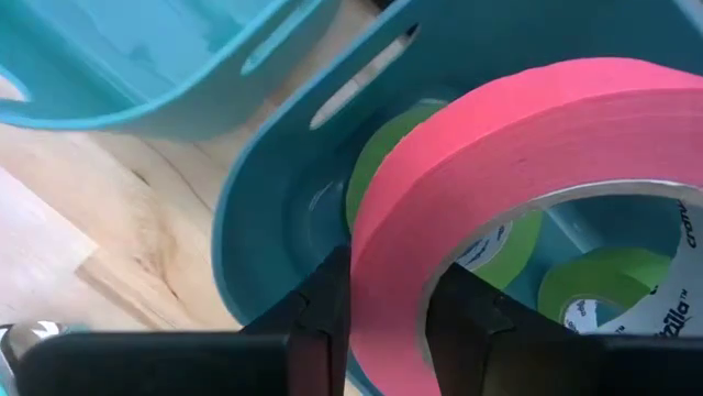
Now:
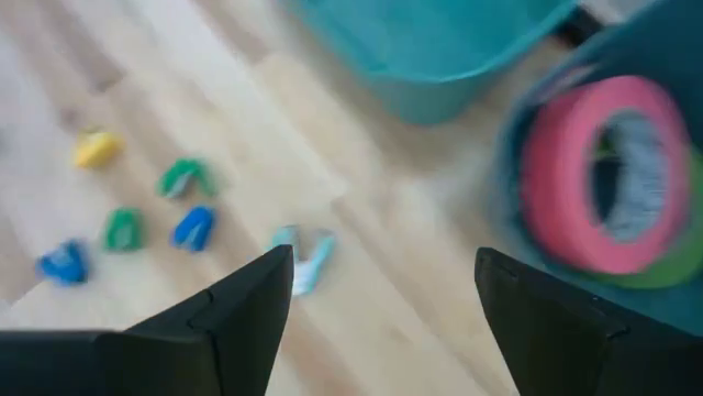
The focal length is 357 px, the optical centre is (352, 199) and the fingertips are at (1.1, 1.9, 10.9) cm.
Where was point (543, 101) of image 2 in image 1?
[317, 127]
